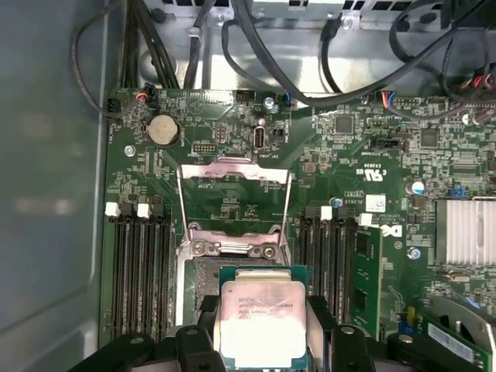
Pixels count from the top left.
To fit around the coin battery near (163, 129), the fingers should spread 0.023 meters.
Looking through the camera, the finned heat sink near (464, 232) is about 0.192 meters away.
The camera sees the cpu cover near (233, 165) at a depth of 0.207 meters.
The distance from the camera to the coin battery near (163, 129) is 0.205 meters.
